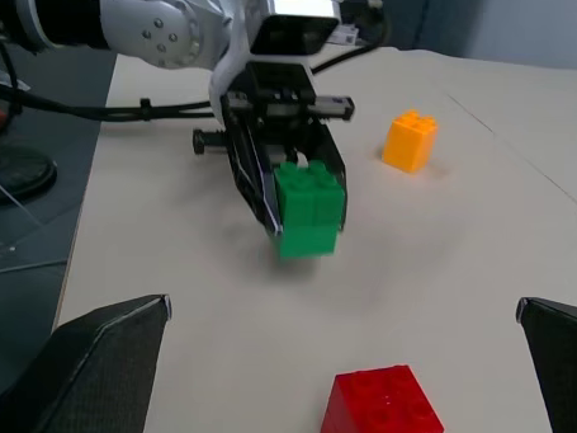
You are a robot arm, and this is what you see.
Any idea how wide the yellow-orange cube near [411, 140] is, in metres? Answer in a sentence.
The estimated width of the yellow-orange cube near [411, 140] is 0.041 metres.
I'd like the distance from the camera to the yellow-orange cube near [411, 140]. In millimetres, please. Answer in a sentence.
The depth of the yellow-orange cube near [411, 140] is 408 millimetres.
